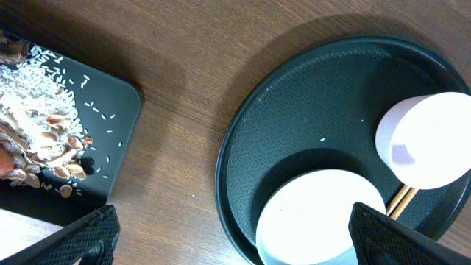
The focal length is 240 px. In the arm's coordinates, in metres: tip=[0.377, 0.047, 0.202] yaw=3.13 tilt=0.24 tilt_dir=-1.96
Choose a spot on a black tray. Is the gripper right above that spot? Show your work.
Black tray: pixel (324, 98)
Spot straight below the gripper: (220, 120)
Gap right in the image ≈ 0.134 m
Gap up in the image ≈ 0.029 m
Image right, in the arm's axes = (cos(yaw), sin(yaw)) = (cos(3.13), sin(3.13)) = (-1.000, 0.012)
Image up, in the arm's axes = (-sin(yaw), cos(yaw)) = (-0.012, -1.000)
Move = gap right * image right + gap up * image up = 0.134 * (-1.000, 0.012) + 0.029 * (-0.012, -1.000) = (-0.134, -0.027) m
Target = tip + move = (0.377, 0.047) + (-0.134, -0.027) = (0.243, 0.020) m
Length of the move = sqrt((-0.134)^2 + (-0.027)^2) = 0.137 m
Lined up (within 0.02 m)? 0.137 >= 0.02, so no
